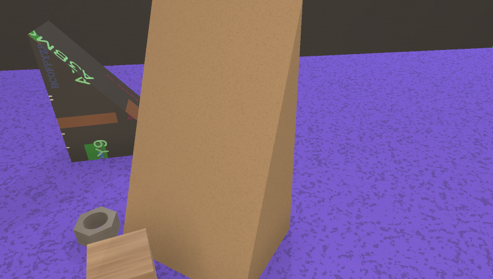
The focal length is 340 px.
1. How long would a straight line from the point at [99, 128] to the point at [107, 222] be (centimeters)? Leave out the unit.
13.9
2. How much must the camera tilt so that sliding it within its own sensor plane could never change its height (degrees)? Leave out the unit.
59
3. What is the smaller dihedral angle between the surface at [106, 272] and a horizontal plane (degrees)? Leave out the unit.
0
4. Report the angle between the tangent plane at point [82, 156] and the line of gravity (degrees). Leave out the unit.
0
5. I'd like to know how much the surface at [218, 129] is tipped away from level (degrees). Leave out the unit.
66
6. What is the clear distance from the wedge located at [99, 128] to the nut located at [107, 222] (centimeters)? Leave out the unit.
11.1
